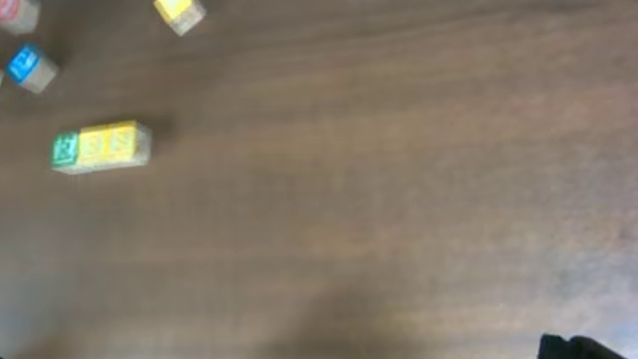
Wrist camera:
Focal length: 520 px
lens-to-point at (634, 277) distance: 15.6 inches
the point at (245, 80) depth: 18.9 inches
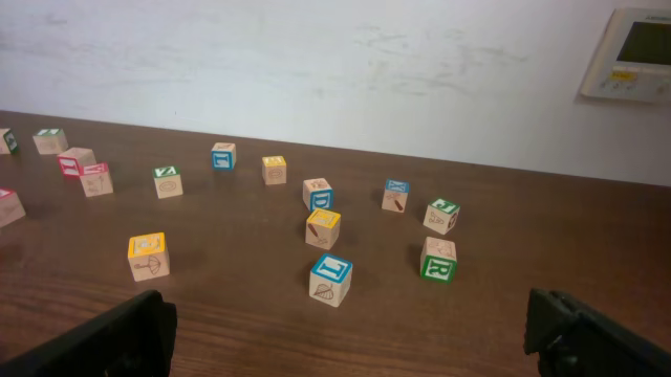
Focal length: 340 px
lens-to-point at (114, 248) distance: 13.9 inches
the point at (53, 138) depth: 20.2 inches
